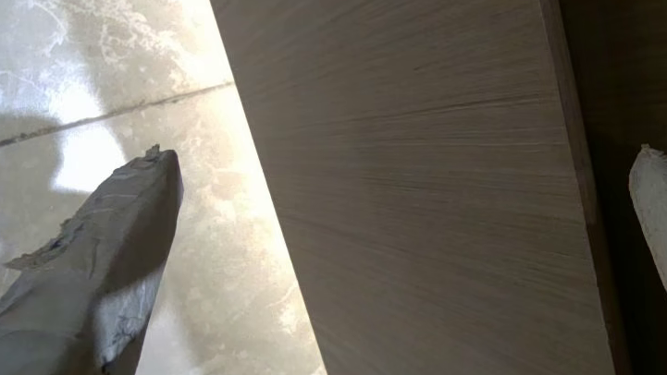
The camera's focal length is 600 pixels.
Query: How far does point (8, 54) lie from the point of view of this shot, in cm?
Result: approximately 50.6 cm
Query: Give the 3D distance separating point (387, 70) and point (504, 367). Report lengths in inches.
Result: approximately 3.8 in
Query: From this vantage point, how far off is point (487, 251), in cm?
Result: approximately 16.7 cm
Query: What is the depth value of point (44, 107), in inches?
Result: approximately 20.4 in
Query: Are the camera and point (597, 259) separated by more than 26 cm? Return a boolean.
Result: false
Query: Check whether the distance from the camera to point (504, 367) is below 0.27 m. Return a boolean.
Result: true
